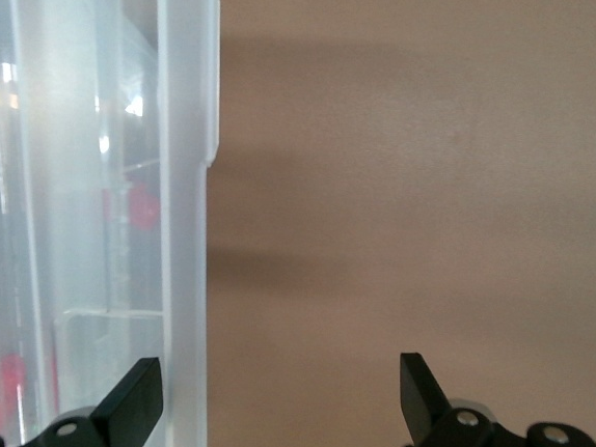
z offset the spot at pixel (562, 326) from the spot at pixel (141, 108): 11.3 centimetres
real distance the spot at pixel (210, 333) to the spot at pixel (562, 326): 28.4 centimetres
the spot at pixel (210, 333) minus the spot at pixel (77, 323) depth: 9.4 centimetres
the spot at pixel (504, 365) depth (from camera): 32.6 centimetres
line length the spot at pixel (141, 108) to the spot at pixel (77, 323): 12.6 centimetres
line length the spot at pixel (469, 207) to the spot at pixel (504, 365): 13.7 centimetres
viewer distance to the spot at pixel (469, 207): 30.3 centimetres
